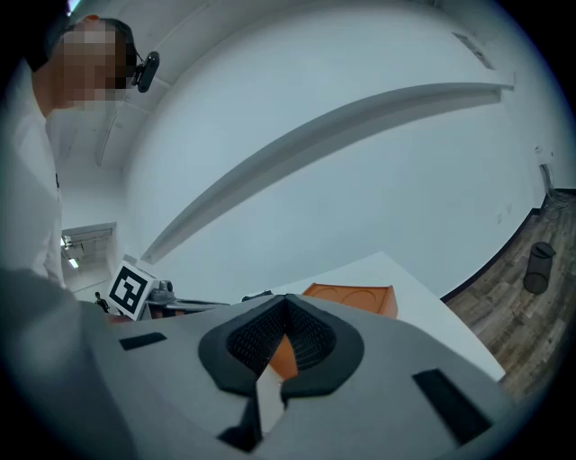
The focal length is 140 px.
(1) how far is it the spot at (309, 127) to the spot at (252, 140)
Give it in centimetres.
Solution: Approx. 31.8 cm
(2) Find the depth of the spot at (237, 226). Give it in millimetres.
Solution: Approx. 939 mm
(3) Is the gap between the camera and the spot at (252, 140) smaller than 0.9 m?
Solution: Yep
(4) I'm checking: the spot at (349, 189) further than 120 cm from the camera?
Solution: Nope
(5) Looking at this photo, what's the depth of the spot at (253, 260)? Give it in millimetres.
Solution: Approx. 942 mm
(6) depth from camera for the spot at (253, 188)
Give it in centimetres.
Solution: Approx. 87.0 cm
